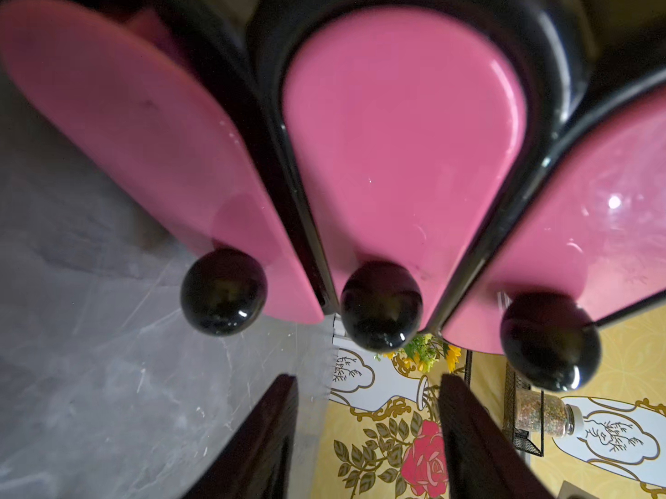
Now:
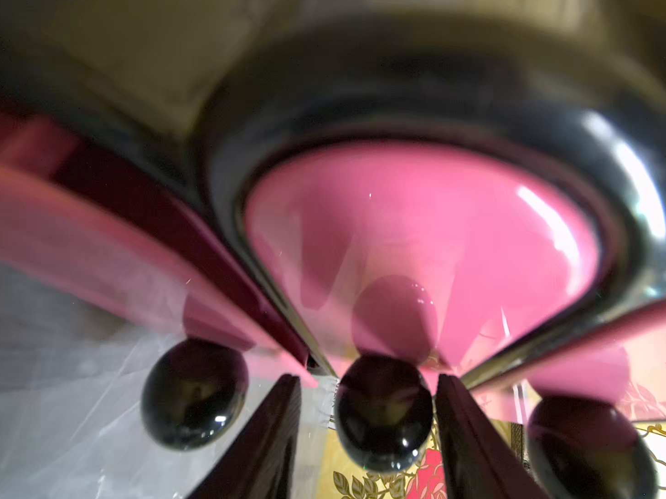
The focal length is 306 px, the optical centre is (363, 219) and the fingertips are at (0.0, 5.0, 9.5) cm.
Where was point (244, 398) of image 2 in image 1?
[262, 305]
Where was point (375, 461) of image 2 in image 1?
[373, 340]
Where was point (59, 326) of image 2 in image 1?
[114, 228]
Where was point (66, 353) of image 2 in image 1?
[119, 253]
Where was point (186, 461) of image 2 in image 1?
[206, 382]
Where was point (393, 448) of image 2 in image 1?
[387, 330]
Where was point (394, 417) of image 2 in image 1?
[391, 312]
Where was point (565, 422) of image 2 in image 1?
[529, 307]
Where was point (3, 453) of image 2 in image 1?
[76, 321]
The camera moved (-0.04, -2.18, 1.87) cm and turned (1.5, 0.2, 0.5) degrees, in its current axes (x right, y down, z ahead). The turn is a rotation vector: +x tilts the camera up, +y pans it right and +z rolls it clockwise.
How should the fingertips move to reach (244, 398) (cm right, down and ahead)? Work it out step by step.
Same point in image 1: (262, 305)
Lens distortion: small
With the camera's turn undone = (262, 305) rotated by (-1.5, -0.2, -0.5) degrees = (261, 315)
Disparity in y = 315 - 398 = -83 px
Pixels from centre = 315 - 219 = 96 px
Depth = (focal length * move down - pixels from centre * move ahead) / disparity = (306 * (-2.18) - 96 * 1.87) / (-83) = (-667.08 - 179.52) / (-83) = -846.6 / (-83) = 10.2 cm
Right of the camera ≈ -4.0 cm
Down from the camera ≈ 5.6 cm
Offset = (right, down, depth) - fingertips = (-4.0, 5.6, 10.2) - (0.0, 5.0, 9.5) = (-4.0, 0.6, 0.7) cm
Between the fingers? maybe
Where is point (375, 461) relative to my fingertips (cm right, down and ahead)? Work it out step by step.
Same point in image 1: (373, 340)
Lens distortion: small
With the camera's turn undone = (373, 340) rotated by (-1.5, -0.2, -0.5) degrees = (373, 349)
Disparity in y = 349 - 461 = -112 px
Pixels from centre = 349 - 219 = 130 px
Depth = (focal length * move down - pixels from centre * move ahead) / disparity = (306 * (-2.18) - 130 * 1.87) / (-112) = (-667.08 - 243.1) / (-112) = -910.18 / (-112) = 8.1 cm
Right of the camera ≈ 0.3 cm
Down from the camera ≈ 6.0 cm
Offset = (right, down, depth) - fingertips = (0.3, 6.0, 8.1) - (0.0, 5.0, 9.5) = (0.3, 1.0, -1.4) cm
Between the fingers? yes
